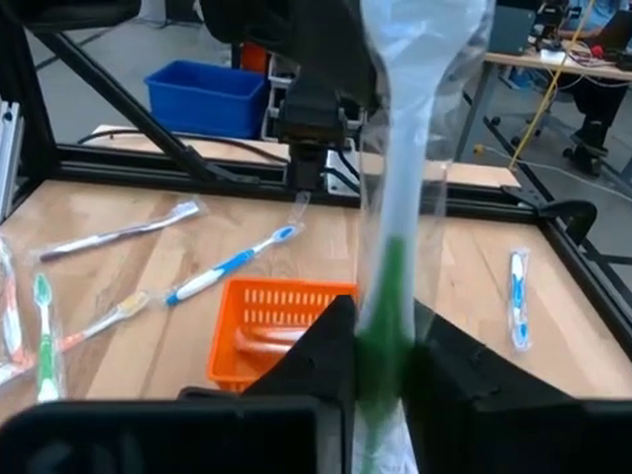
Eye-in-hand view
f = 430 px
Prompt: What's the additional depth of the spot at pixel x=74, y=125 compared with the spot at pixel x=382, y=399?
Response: 7.8 ft.

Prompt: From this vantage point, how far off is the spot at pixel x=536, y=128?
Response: 10.5 ft.

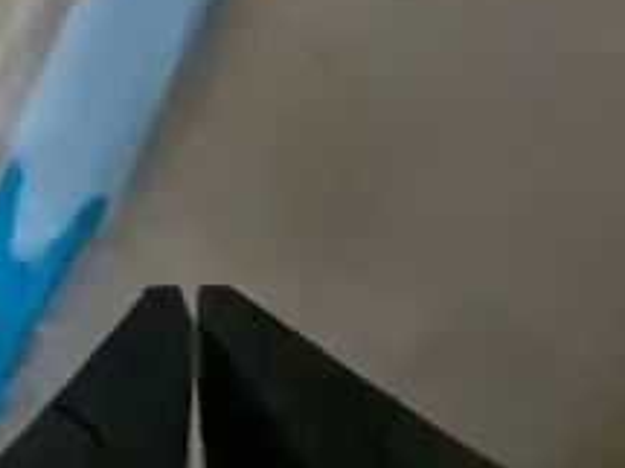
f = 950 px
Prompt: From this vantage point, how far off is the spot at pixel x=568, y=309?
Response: 0.4 ft.

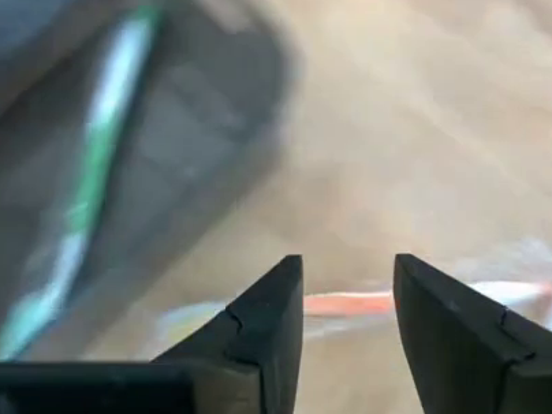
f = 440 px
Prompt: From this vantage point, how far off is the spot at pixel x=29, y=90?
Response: 0.8 ft.

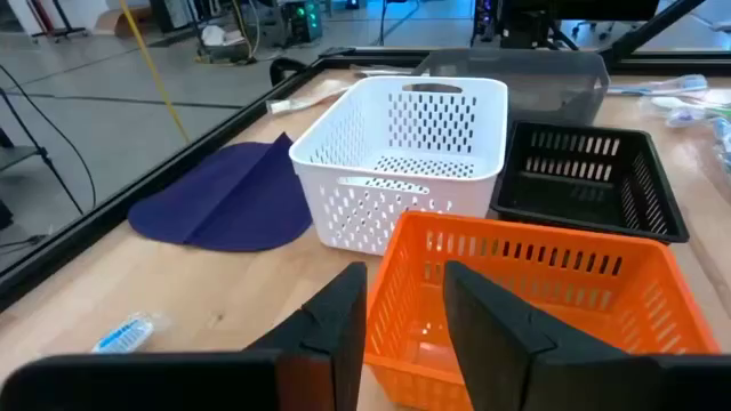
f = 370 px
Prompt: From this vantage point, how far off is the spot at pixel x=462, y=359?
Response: 0.3 ft.

